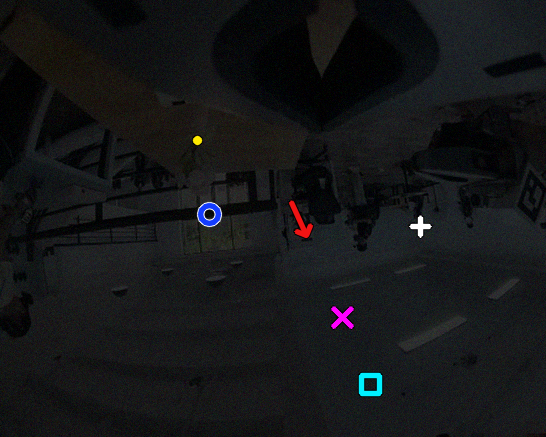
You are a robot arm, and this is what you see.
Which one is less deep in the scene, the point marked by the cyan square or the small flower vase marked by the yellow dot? the small flower vase marked by the yellow dot
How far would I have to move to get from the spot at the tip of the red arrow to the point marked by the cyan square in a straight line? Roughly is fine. 4.4 m
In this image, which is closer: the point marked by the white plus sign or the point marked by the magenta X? the point marked by the magenta X
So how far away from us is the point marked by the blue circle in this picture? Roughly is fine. 1.4 m
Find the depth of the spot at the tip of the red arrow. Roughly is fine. 5.8 m
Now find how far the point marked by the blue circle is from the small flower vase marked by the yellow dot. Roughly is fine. 0.9 m
